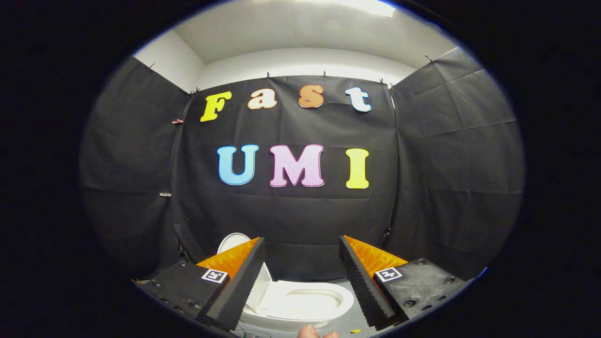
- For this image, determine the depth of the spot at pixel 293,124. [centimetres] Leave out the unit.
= 104.2
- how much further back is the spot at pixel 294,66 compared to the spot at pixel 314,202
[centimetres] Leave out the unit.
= 15.3
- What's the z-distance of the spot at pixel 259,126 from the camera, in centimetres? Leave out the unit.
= 104.5
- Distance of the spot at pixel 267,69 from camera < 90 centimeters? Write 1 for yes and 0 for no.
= 0
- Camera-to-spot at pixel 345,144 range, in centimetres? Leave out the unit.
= 102.1
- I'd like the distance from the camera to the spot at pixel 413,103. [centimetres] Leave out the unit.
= 83.7
